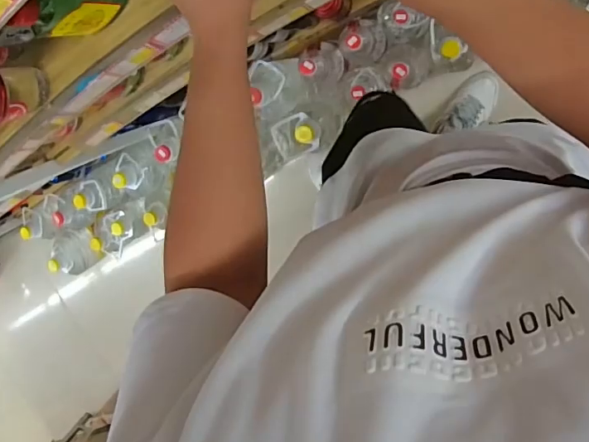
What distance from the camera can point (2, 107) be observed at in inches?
19.01

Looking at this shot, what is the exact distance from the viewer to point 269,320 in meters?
0.284

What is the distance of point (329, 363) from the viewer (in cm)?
23.9

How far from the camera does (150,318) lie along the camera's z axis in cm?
37.6

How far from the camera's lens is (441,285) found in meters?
0.262

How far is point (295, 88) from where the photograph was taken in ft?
4.506

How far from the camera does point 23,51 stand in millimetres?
541
